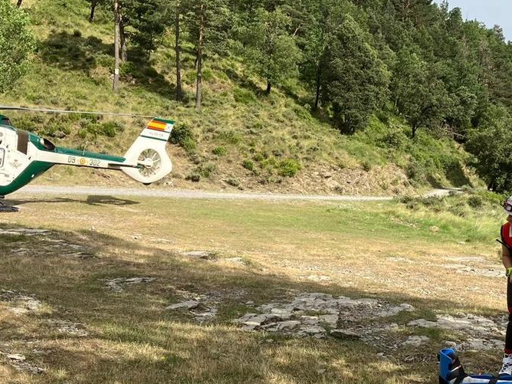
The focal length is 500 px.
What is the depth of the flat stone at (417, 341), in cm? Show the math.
Edge pixels: (404, 341), (427, 341)
Actual size: about 32.2 cm
Apparent size = 427 - 404 = 23 px
Distance = focal length * actual size / apparent size = 500 * 32.2 / 23 = 700.0 cm
